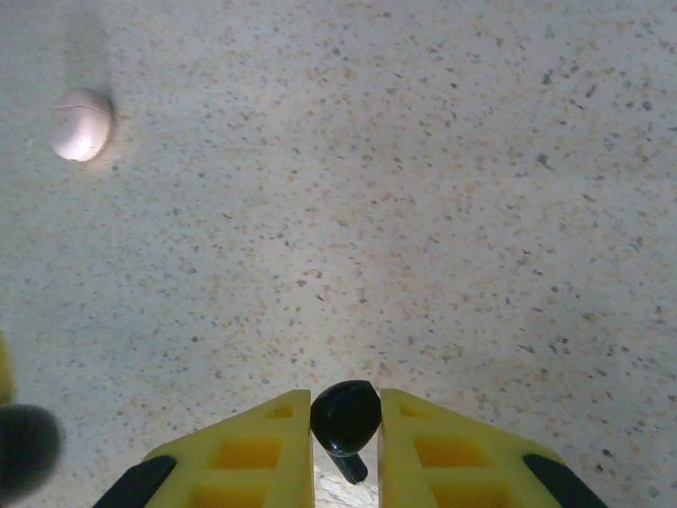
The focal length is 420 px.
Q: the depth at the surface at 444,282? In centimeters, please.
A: approximately 16.0 centimeters
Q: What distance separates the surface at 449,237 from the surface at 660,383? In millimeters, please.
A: approximately 81 millimeters
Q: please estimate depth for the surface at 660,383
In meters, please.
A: approximately 0.125 meters
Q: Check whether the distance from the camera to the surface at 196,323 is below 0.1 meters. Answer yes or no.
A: no
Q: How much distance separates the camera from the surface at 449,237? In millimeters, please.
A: approximately 162 millimeters
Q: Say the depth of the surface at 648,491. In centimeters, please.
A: approximately 12.3 centimeters
